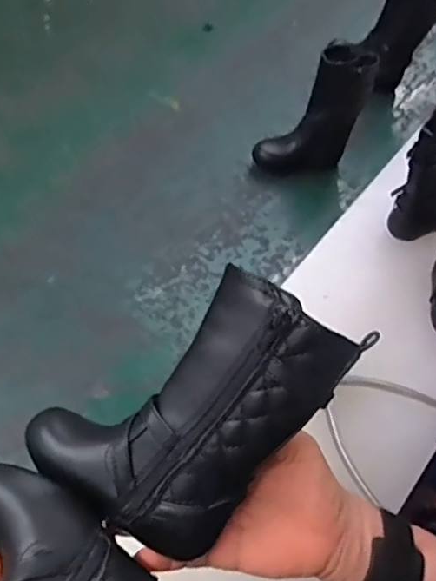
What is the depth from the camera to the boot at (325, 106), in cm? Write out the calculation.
Edge pixels: (371, 50), (280, 175)
True size parallel to the image plane ≈ 21.7 cm
Size in pixels = sqrt((371 - 280)^2 + (175 - 50)^2) = 155 px
Focal length ≈ 580 px
Distance from the camera = focal length * true size / size in pixels = 580 * 21.7 / 155 = 81.2 cm
